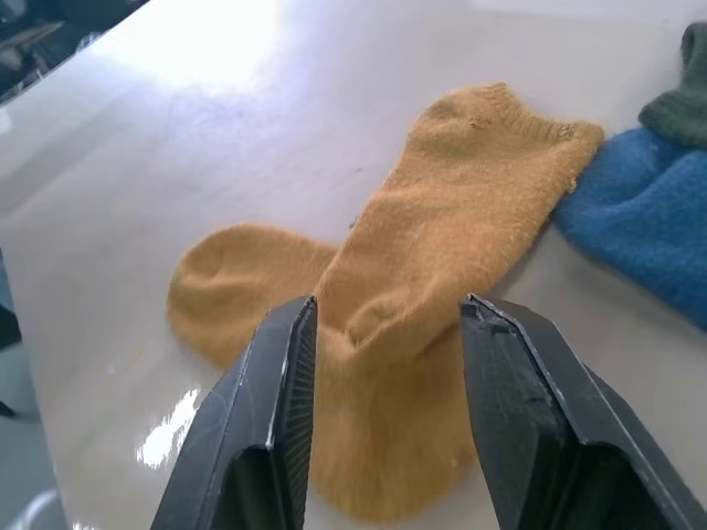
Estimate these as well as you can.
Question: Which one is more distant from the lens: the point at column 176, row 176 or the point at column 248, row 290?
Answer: the point at column 176, row 176

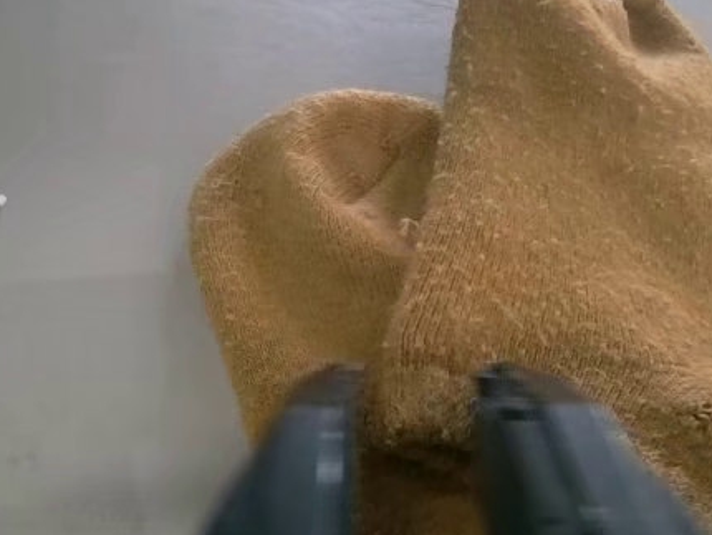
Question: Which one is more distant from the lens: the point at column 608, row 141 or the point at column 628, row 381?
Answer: the point at column 608, row 141

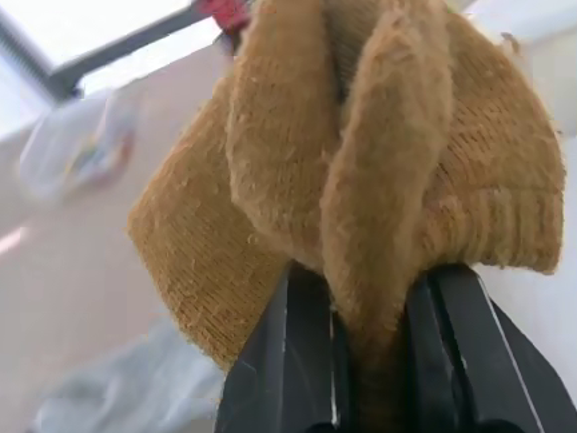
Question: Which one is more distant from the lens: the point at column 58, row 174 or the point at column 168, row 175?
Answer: the point at column 58, row 174

